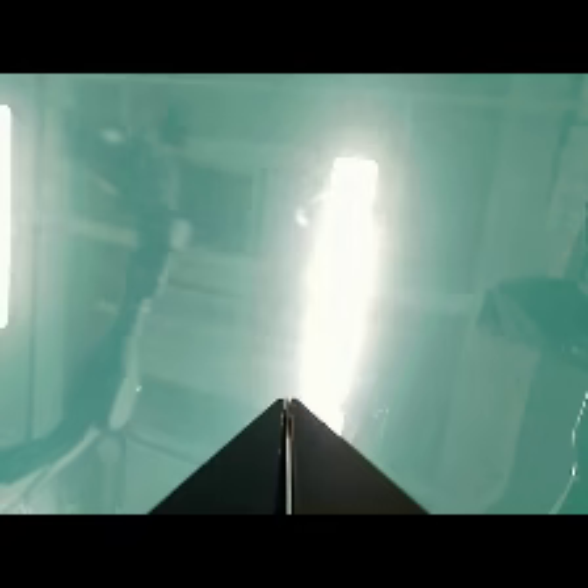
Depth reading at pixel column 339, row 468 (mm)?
120 millimetres
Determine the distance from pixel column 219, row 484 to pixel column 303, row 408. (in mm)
48 millimetres
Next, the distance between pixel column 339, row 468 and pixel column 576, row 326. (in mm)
221 millimetres
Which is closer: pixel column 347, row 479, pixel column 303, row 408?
pixel column 347, row 479
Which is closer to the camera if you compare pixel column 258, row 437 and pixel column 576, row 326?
pixel column 258, row 437
